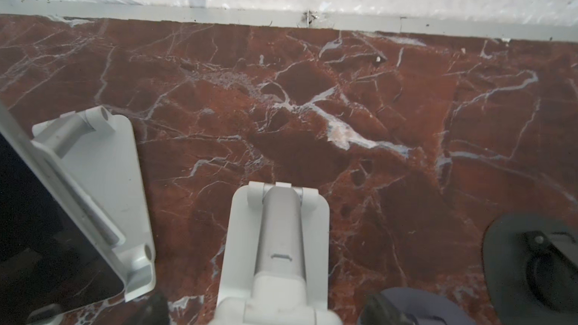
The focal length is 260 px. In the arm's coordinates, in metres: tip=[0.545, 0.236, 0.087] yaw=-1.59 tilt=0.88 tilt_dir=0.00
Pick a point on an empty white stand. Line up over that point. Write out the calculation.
Empty white stand: pixel (279, 235)
Where the gripper would land: (260, 304)
Offset right in the picture ≈ 0.008 m
Offset up in the picture ≈ 0.026 m
Picture right, in the arm's axes = (cos(yaw), sin(yaw)) = (cos(-1.59), sin(-1.59)) = (-0.019, -1.000)
Picture up, in the arm's axes = (-sin(yaw), cos(yaw)) = (1.000, -0.019)
Move = offset right × picture right + offset up × picture up = 0.008 × (-0.019, -1.000) + 0.026 × (1.000, -0.019) = (0.026, -0.008) m
New position = tip + move = (0.545, 0.236) + (0.026, -0.008) = (0.571, 0.228) m
Distance to move = √(0.026² + (-0.008)²) = 0.027 m
Lined up before moving (within 0.02 m)? 0.027 ≥ 0.02, so no
